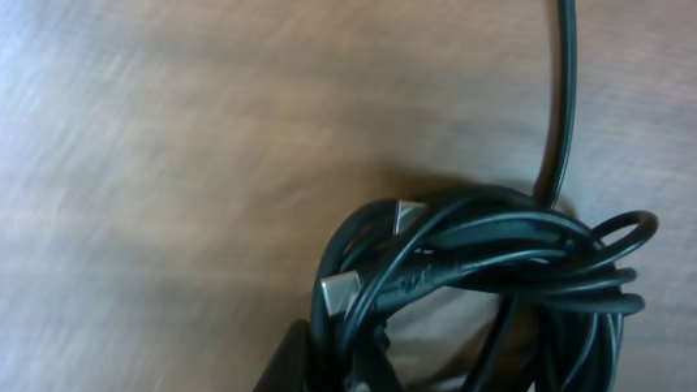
The z-distance from the camera to the spot at pixel (500, 31) is 4.4 inches.
Seen from the camera, the spot at pixel (633, 108) lies at a depth of 4.9 inches.
The vector from the spot at pixel (326, 244) to the spot at pixel (237, 292) has a length of 1.0 inches.
In camera coordinates, the spot at pixel (326, 244) has a depth of 4.4 inches.
Judging by eye, the spot at pixel (616, 323) is 4.6 inches from the camera.
